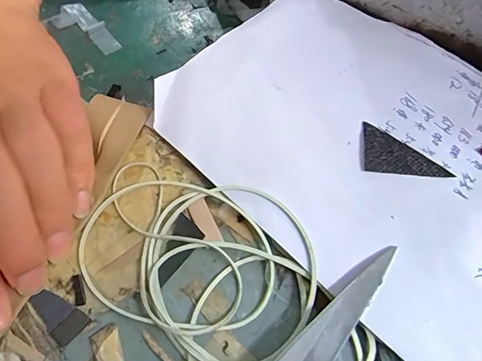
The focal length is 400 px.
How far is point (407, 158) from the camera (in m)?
0.17
